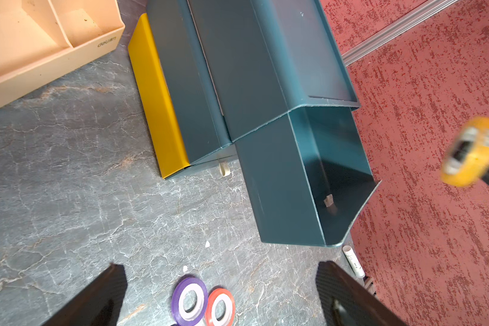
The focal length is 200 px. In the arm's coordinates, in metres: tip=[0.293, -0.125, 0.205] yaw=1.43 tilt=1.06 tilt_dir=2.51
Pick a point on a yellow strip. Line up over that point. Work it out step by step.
Yellow strip: at (171, 156)
Spot straight below the gripper: (112, 261)
Offset right in the image ≈ 0.035 m
Offset up in the image ≈ 0.116 m
Image right, in the arm's axes = (cos(yaw), sin(yaw)) = (cos(1.43), sin(1.43)) = (0.140, 0.990)
Image up, in the arm's axes = (-sin(yaw), cos(yaw)) = (-0.990, 0.140)
Move = offset right × image right + offset up × image up = 0.035 × (0.140, 0.990) + 0.116 × (-0.990, 0.140) = (-0.110, 0.051) m
Target = tip + move = (0.293, -0.125) + (-0.110, 0.051) = (0.183, -0.074) m
Distance to move = √((-0.110)² + 0.051²) = 0.121 m
Lined up before the move (within 0.02 m)? 0.121 ≥ 0.02, so no
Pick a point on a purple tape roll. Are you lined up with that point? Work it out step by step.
Purple tape roll: at (187, 318)
Spot straight below the gripper: (112, 261)
Offset right in the image ≈ 0.103 m
Offset up in the image ≈ -0.066 m
Image right, in the arm's axes = (cos(yaw), sin(yaw)) = (cos(1.43), sin(1.43)) = (0.140, 0.990)
Image up, in the arm's axes = (-sin(yaw), cos(yaw)) = (-0.990, 0.140)
Move = offset right × image right + offset up × image up = 0.103 × (0.140, 0.990) + (-0.066) × (-0.990, 0.140) = (0.080, 0.093) m
Target = tip + move = (0.293, -0.125) + (0.080, 0.093) = (0.373, -0.032) m
Distance to move = √(0.080² + 0.093²) = 0.123 m
Lined up (within 0.02 m)? 0.123 ≥ 0.02, so no
